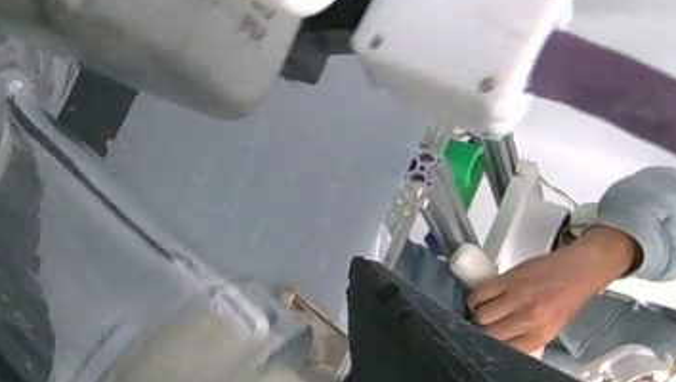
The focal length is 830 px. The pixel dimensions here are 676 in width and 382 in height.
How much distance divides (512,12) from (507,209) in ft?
3.172

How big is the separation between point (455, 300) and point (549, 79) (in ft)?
3.275

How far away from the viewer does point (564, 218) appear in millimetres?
1046

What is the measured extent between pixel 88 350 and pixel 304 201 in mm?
513

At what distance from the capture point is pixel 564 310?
0.749 meters

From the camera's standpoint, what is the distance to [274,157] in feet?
1.779

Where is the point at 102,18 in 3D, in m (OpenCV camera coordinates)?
(-0.017, -0.013, 0.058)

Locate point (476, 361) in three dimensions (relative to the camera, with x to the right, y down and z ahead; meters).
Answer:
(0.015, 0.020, 0.099)

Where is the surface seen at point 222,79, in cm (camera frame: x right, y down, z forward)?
(-1.1, -1.0, 7.5)

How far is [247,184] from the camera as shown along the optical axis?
0.521 meters

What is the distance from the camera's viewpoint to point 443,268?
39.25 inches

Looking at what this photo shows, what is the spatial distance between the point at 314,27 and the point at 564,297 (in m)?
0.701

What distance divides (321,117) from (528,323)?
26.7 cm

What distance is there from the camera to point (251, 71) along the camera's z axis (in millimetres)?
79

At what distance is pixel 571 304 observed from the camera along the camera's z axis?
757mm

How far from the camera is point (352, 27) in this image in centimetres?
9.3

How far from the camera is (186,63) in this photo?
70mm
